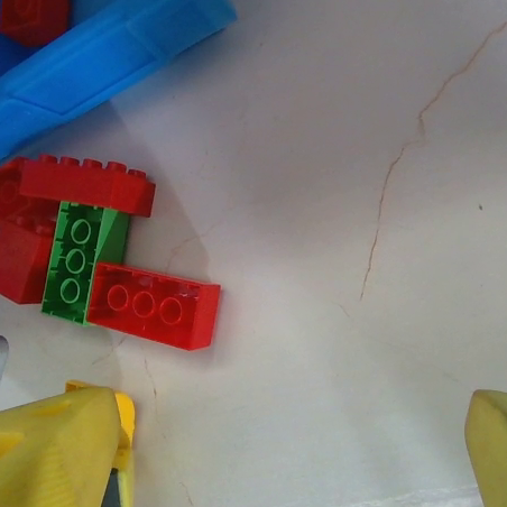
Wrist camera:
<question>Align with the blue tray at 1,91: left or right?</question>
<answer>Left, I think.</answer>
<question>teleop check: sideways distance from claw to the red lego at 156,306? Roughly is fine.</question>
<answer>Close to 7 cm to the left.</answer>
<question>Should the end effector go left or right so it's aligned with the green brick at 91,233?</question>
<answer>Left, I think.</answer>
